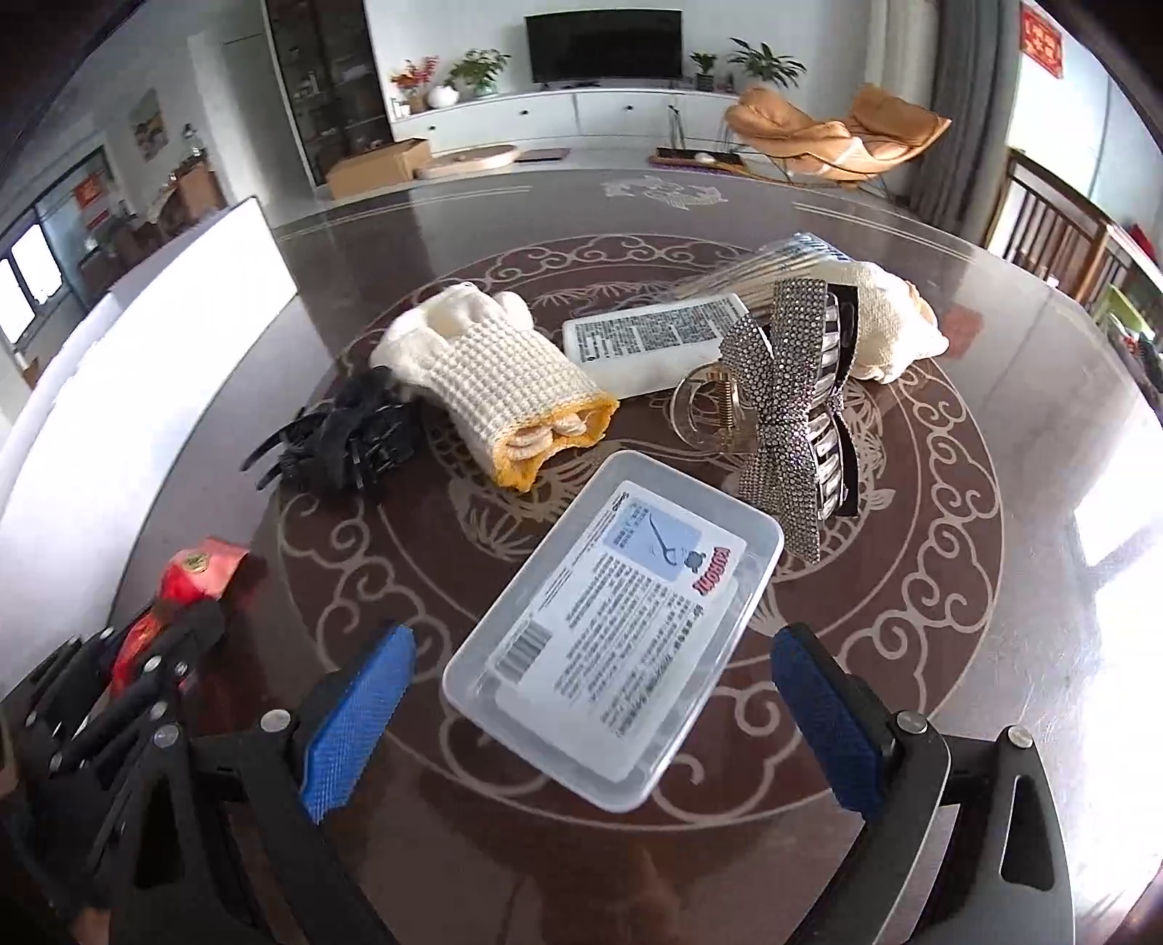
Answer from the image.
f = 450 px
1. For the yellow cuff to end up at the rhinestone bow hair clip, does it shift right or left?
A) left
B) right
B)
2. Check this for me: is the printed white label wider than 20 millimetres?
A) Yes
B) No
A)
3. On the screen, to get to the rhinestone bow hair clip, which vertical direction does the printed white label need to take?
A) down
B) up
B)
